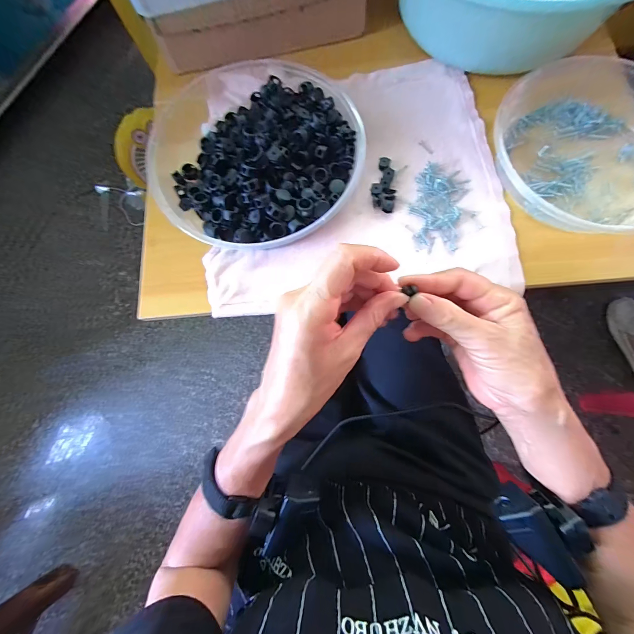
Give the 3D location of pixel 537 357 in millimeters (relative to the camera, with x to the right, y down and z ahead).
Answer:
(150, 28, 190)

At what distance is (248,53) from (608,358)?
1059 millimetres

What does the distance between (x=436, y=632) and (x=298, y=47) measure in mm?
603

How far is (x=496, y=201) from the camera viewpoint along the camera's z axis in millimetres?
309

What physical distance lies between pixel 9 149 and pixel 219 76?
116.2 cm

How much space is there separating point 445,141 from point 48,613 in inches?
49.74

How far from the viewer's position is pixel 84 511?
750 millimetres

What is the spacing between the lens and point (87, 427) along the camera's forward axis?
0.786 meters

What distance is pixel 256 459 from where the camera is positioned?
0.207 m

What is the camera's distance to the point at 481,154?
320 mm

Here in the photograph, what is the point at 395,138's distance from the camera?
1.104 feet

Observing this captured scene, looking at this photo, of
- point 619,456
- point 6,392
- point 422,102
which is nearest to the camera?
point 422,102

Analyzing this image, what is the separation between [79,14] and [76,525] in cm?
162.9

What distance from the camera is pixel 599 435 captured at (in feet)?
2.364

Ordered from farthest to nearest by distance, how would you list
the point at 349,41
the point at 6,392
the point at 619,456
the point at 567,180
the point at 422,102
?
the point at 6,392 > the point at 619,456 > the point at 349,41 > the point at 422,102 > the point at 567,180

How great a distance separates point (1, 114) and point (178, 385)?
1088 millimetres

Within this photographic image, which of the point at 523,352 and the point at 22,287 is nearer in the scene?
the point at 523,352

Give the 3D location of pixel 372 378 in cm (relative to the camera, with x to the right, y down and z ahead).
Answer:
(8.2, 9.0, 40.9)

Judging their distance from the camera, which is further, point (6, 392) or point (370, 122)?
point (6, 392)

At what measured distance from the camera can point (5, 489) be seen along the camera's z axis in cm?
77.4

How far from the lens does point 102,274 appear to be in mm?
908

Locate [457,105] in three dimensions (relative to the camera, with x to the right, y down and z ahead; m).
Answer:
(0.169, -0.254, 0.335)
